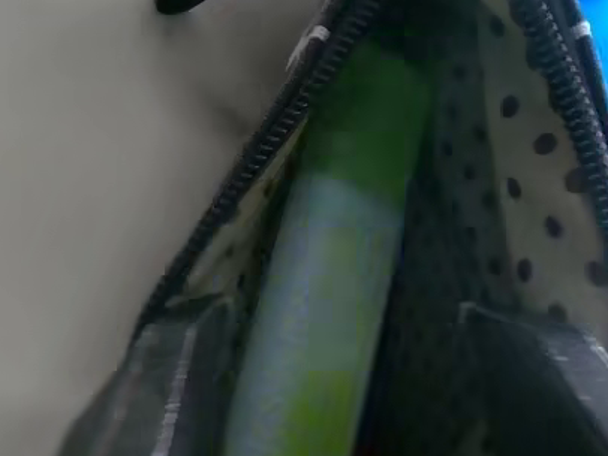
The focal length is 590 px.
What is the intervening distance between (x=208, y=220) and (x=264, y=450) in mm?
41

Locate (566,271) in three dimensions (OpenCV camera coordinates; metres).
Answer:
(0.046, 0.008, 0.104)

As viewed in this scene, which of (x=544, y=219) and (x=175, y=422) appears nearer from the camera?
(x=175, y=422)

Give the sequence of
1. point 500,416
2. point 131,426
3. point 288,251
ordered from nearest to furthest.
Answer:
point 131,426
point 500,416
point 288,251

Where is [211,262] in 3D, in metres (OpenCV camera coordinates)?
(-0.016, 0.006, 0.100)

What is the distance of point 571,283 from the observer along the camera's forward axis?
103 mm

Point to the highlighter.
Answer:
[322,325]

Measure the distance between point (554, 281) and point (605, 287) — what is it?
0.066 ft

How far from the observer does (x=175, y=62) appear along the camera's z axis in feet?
0.50

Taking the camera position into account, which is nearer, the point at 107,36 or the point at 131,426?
the point at 131,426

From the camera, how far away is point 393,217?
0.412 feet

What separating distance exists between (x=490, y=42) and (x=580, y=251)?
0.130 feet

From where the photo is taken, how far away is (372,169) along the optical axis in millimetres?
124

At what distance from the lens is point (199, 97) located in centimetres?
15.9

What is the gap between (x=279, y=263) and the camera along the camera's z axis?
0.12 meters

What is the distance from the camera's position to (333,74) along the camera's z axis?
8.9 centimetres

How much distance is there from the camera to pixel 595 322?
87 millimetres
